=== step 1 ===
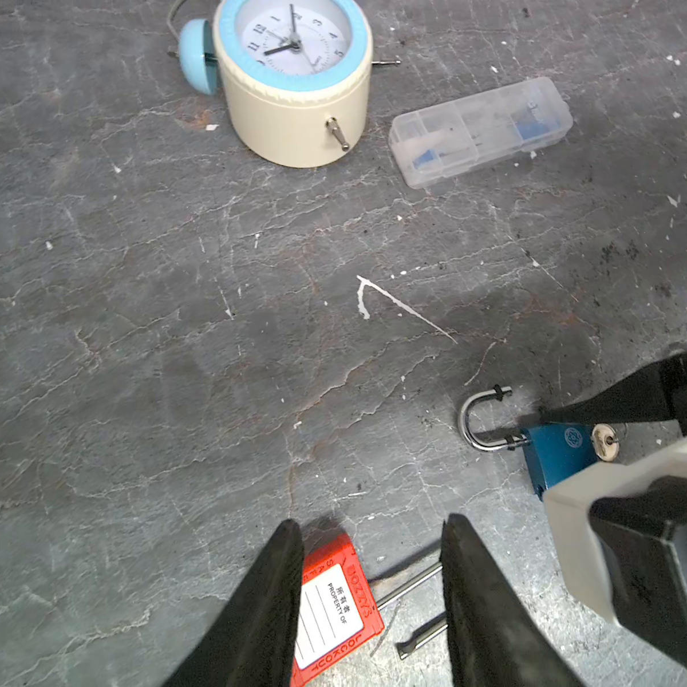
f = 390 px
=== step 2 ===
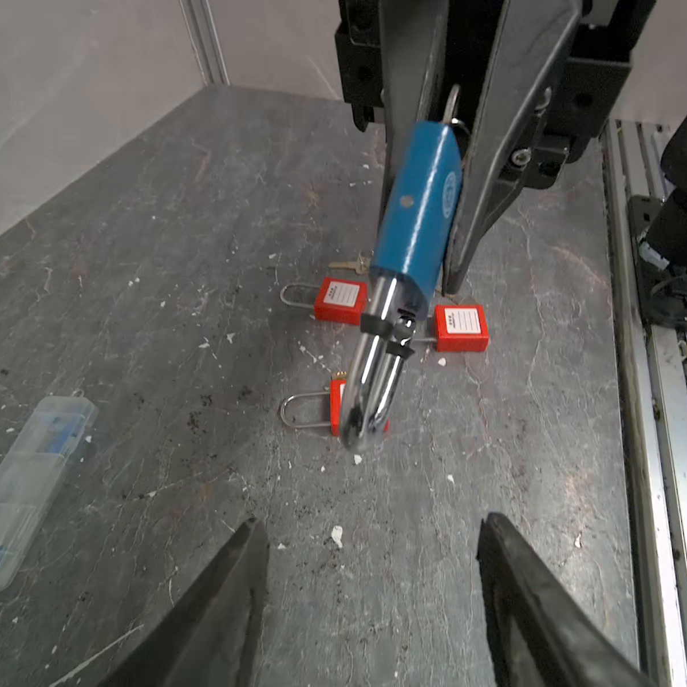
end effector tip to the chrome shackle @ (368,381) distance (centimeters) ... 4
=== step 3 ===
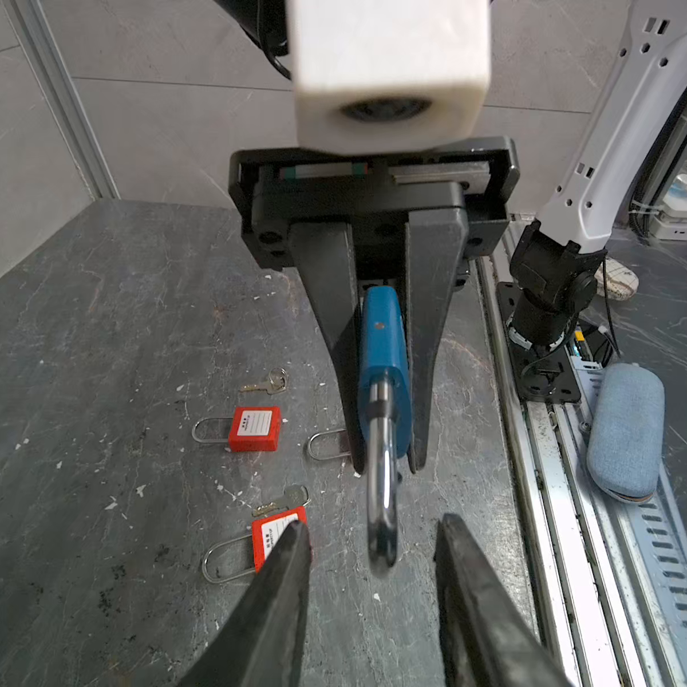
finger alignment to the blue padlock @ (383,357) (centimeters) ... 0 right, 4 up
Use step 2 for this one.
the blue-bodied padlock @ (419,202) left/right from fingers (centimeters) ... 1 right
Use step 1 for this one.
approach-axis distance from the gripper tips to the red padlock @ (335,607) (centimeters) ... 4
